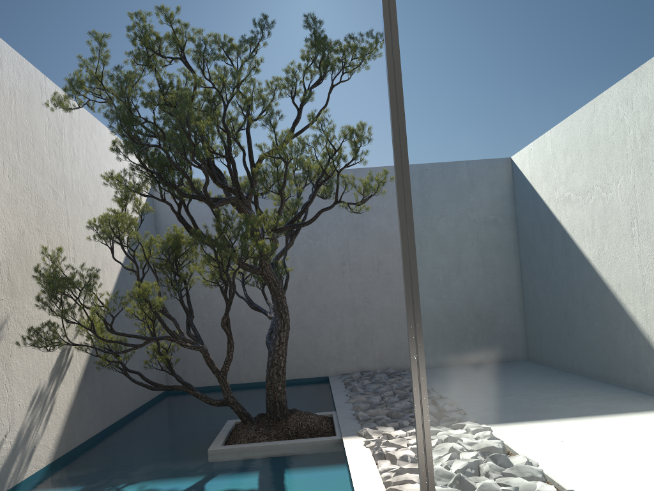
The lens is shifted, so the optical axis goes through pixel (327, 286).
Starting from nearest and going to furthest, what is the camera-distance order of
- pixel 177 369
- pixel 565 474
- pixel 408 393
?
1. pixel 565 474
2. pixel 408 393
3. pixel 177 369

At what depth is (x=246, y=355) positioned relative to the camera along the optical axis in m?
7.52

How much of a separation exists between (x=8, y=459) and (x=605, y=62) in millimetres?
3857

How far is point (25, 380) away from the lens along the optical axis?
3.86m

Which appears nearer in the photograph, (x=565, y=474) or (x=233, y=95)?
(x=565, y=474)

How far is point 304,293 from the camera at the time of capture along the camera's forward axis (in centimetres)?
756

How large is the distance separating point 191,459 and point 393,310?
407 centimetres

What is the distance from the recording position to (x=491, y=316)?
1.72 m

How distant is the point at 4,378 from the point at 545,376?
333 centimetres

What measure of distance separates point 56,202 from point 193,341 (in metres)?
1.58

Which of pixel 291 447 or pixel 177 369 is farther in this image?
pixel 177 369

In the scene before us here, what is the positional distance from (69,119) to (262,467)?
345 cm

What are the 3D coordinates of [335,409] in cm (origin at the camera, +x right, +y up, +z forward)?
(8, -118, 544)

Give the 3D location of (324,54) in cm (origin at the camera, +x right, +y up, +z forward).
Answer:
(-2, 164, 400)

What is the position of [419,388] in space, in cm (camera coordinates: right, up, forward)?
(28, -31, 170)

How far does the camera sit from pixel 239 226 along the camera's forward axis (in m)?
4.11

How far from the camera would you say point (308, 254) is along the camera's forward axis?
24.8 feet

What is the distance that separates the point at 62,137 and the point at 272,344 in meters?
2.51

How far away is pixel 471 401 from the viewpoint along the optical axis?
171 centimetres

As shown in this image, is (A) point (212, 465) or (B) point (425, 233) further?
(A) point (212, 465)

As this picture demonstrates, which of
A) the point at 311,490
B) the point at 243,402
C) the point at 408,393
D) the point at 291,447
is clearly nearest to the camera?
the point at 311,490

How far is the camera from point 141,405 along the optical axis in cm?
634

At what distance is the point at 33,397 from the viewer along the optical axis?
13.0 feet
